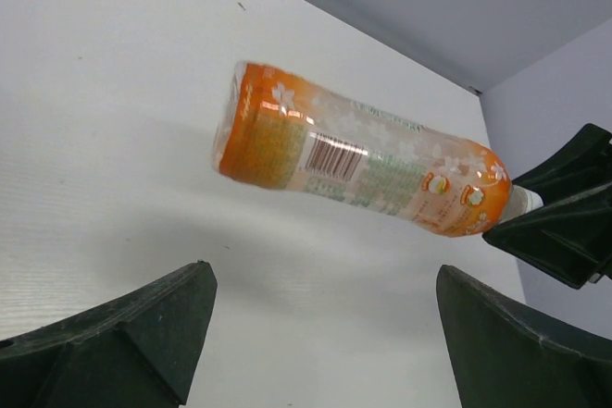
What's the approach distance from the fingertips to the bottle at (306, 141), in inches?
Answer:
3 in
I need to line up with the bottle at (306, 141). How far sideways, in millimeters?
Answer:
11 mm to the left
